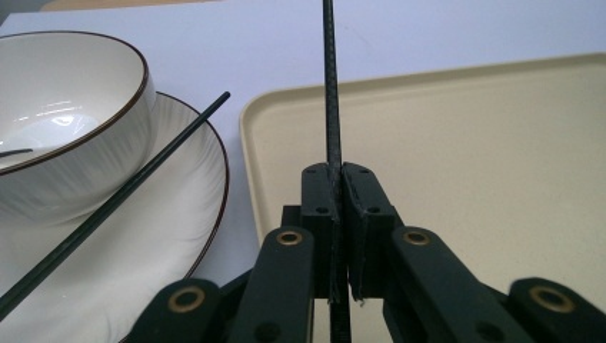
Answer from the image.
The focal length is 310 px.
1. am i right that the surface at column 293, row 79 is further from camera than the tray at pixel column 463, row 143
Yep
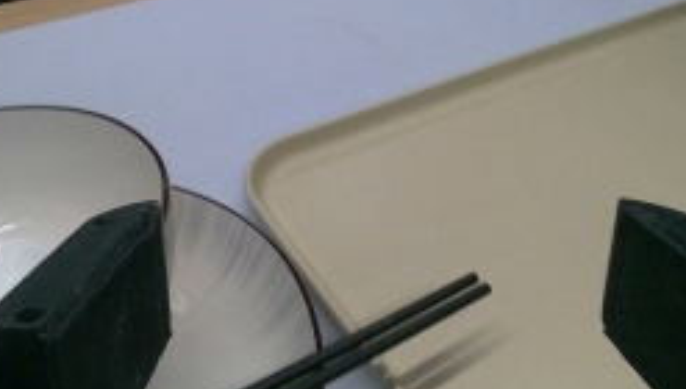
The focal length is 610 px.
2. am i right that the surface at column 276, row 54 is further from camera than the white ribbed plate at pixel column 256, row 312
Yep
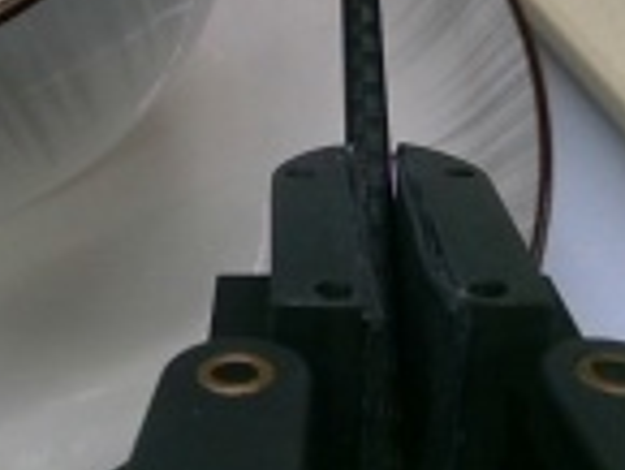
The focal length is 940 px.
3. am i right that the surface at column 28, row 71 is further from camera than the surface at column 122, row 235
Nope
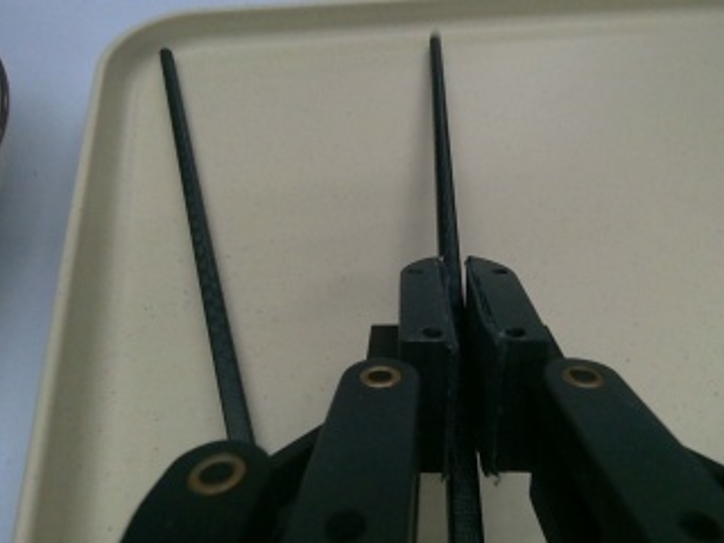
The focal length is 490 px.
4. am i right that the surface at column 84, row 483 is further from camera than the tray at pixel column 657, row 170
Nope
